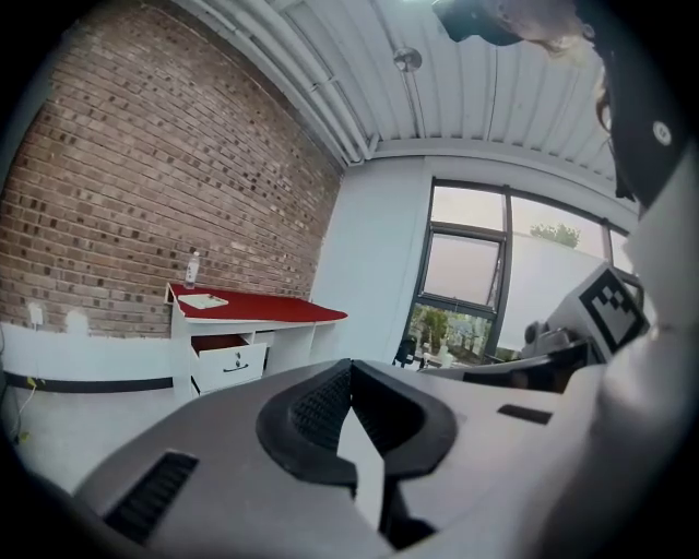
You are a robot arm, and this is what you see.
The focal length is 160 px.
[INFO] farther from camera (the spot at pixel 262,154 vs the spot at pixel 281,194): the spot at pixel 281,194
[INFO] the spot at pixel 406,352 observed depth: 1.52m
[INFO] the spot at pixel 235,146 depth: 0.88m
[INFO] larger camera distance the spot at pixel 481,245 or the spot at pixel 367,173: the spot at pixel 367,173
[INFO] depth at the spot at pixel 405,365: 1.47m
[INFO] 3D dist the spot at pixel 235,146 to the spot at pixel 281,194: 0.57m
